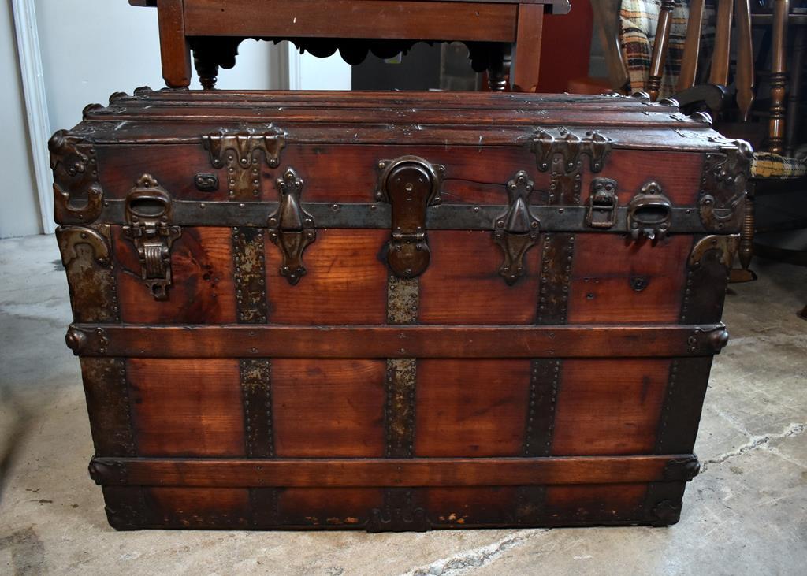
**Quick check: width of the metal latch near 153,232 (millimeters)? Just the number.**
68

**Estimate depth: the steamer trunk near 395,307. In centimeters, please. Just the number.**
144.0

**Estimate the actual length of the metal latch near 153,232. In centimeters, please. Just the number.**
15.6

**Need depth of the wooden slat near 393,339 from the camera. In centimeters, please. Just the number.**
144.5

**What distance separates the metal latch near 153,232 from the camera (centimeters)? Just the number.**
138.3

